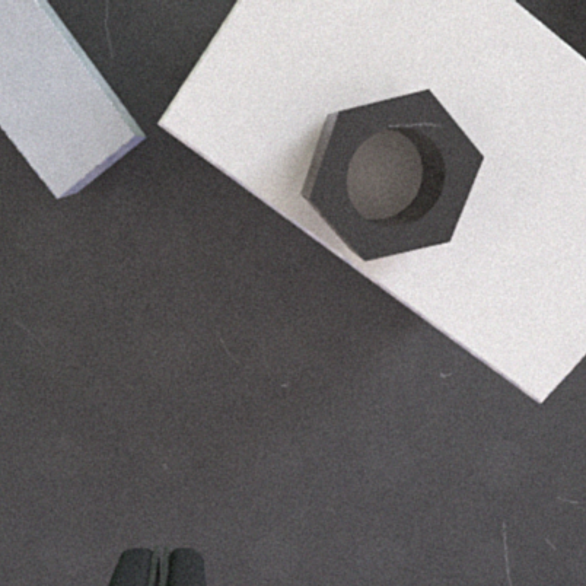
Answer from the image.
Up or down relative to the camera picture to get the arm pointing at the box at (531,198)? up
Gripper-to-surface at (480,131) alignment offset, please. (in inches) right 2.7 in, up 3.0 in
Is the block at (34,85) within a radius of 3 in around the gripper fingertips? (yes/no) no
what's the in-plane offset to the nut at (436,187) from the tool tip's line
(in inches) right 2.2 in, up 2.5 in
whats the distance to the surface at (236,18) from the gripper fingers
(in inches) 4.6 in
